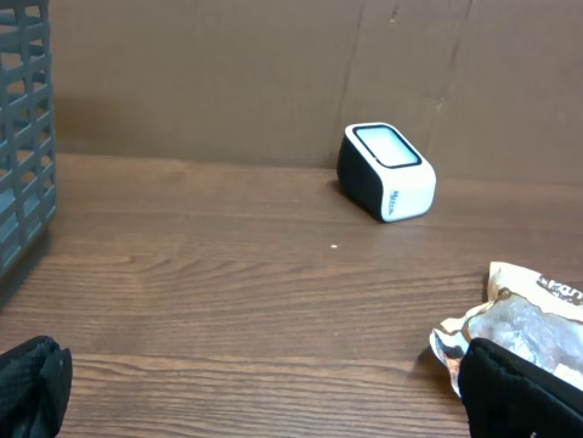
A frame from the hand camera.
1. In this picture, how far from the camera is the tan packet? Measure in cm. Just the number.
31.1
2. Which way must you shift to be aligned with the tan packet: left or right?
right
